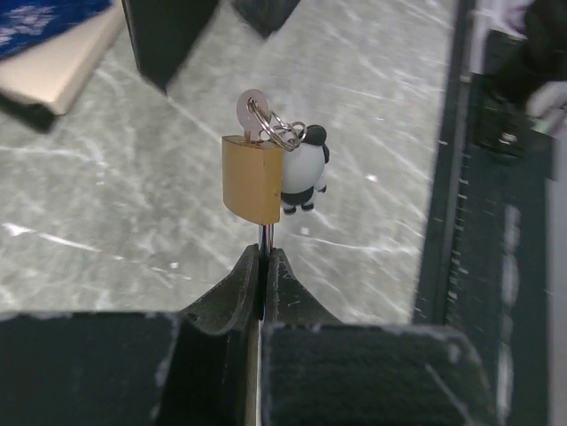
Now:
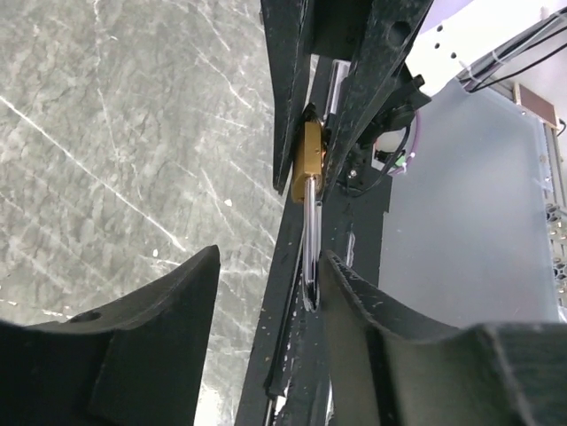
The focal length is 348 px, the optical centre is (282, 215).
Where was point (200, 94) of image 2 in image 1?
[333, 69]
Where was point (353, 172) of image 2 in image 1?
[511, 137]
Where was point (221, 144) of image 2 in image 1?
[360, 118]
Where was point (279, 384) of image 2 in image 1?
hidden
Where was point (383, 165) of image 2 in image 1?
[545, 126]
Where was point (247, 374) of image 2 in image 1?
hidden
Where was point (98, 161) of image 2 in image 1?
hidden
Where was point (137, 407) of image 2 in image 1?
on the gripper
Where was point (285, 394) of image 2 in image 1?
hidden
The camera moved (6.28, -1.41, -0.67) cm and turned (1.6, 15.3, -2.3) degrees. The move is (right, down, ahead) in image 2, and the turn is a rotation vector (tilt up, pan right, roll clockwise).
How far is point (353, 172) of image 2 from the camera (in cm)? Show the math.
In image 1: (511, 137)
Lens distortion: small
Without the rotation = (511, 137) rotated by (-1.6, -15.3, 2.3) degrees = (397, 162)
Disparity in x = 397 − 353 = 44 px
Pixels from centre = 397 − 282 = 115 px
Depth = (focal length × move right − pixels from centre × move ahead) ÷ disparity = (348 × 6.28 − 115 × (-0.67)) ÷ 44 = (2185.44 − (-77.05)) ÷ 44 = 2262.49 ÷ 44 = 51.4 cm
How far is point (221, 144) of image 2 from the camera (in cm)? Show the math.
In image 1: (360, 118)
Lens distortion: small
Without the rotation = (360, 118) rotated by (-1.6, -15.3, 2.3) degrees = (269, 132)
Disparity in x = 269 − 221 = 48 px
Pixels from centre = 269 − 282 = -13 px
Depth = (focal length × move right − pixels from centre × move ahead) ÷ disparity = (348 × 6.28 − (-13) × (-0.67)) ÷ 48 = (2185.44 − 8.71) ÷ 48 = 2176.73 ÷ 48 = 45.3 cm
